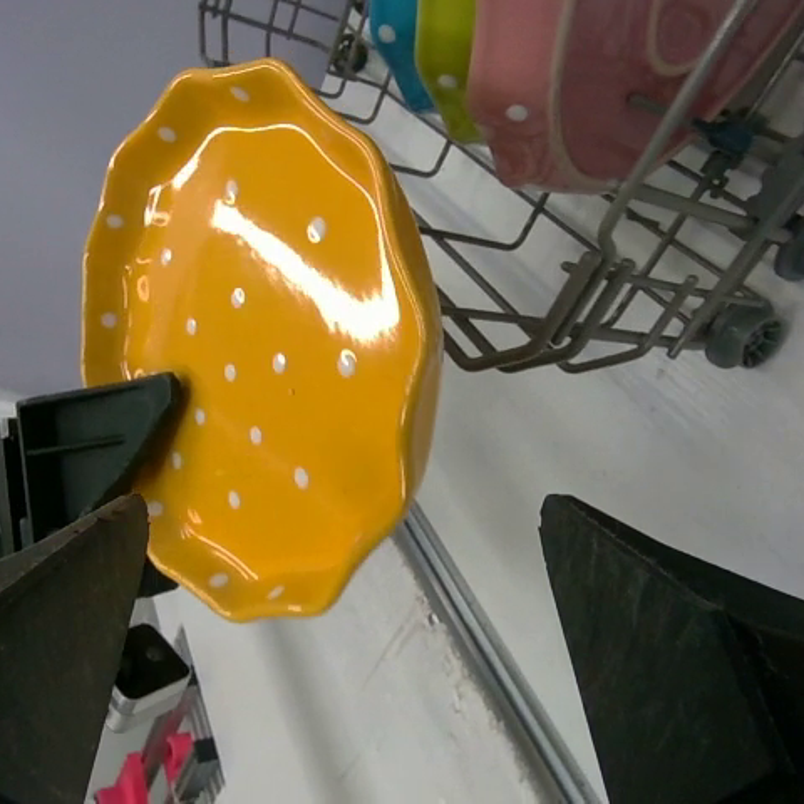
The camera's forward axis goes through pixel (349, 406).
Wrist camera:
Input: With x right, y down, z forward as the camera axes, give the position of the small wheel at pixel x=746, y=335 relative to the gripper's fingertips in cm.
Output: (17.7, -5.5, 14.0)
